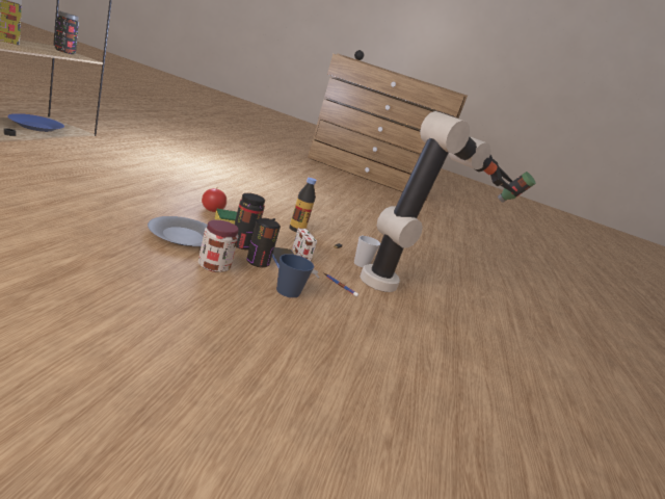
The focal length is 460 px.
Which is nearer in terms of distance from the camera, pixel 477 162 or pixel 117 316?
pixel 117 316

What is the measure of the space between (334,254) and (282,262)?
40.9 cm

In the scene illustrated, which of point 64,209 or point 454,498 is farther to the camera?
point 64,209

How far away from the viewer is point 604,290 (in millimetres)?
2087

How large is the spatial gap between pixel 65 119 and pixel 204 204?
1.011 meters

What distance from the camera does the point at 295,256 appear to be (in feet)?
3.805

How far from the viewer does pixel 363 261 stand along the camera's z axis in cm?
144.2

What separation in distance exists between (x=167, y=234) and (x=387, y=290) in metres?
0.632

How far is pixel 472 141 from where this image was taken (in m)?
1.374

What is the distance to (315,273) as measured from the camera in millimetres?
1293

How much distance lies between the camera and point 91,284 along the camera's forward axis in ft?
3.038

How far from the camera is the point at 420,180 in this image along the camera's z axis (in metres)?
1.242

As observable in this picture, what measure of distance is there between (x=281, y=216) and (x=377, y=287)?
52.5 centimetres

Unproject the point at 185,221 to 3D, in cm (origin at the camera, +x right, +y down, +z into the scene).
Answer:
(-42.7, -8.0, 132.4)

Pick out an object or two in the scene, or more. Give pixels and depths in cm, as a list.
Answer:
- can [263, 242]: 119.7 cm
- plate [178, 230]: 128.0 cm
- jar [218, 245]: 109.6 cm
- cup [293, 277]: 109.3 cm

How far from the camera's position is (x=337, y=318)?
1.101 meters

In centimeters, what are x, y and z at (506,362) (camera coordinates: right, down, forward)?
(44.2, 28.6, 115.9)

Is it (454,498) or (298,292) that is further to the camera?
(298,292)
